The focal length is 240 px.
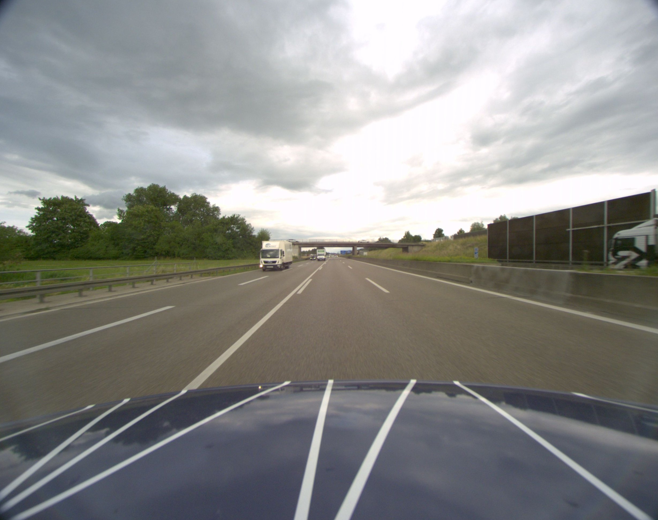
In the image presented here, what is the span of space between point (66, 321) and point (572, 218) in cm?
4131

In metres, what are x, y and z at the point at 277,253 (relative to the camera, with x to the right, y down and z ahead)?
(-5.89, -0.78, 27.84)

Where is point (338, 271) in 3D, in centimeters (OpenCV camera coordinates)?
(92, 114, 2367)

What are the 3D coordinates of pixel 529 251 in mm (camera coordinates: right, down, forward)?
(27969, -1192, 33781)

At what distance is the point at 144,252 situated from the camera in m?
71.0

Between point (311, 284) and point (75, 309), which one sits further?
point (311, 284)

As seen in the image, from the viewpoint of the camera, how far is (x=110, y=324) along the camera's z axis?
21.7 feet

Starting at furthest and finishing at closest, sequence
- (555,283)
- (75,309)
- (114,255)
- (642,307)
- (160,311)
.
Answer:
(114,255) → (75,309) → (160,311) → (555,283) → (642,307)

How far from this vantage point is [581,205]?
87.4ft

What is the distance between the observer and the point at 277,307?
8.14 meters

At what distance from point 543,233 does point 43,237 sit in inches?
4278

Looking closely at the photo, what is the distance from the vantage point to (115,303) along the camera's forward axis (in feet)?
32.2

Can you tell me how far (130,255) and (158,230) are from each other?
33.4ft

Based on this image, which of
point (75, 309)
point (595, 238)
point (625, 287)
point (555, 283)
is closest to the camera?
point (625, 287)

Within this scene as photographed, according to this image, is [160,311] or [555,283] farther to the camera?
[160,311]

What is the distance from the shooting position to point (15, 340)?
5436mm

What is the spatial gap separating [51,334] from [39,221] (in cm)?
9450

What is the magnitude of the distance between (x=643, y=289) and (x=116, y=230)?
92298 millimetres

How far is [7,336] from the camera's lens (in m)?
5.84

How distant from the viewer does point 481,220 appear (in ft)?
225

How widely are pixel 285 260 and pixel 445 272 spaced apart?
18297mm

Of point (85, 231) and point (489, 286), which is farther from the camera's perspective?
point (85, 231)

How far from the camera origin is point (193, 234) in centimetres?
7220
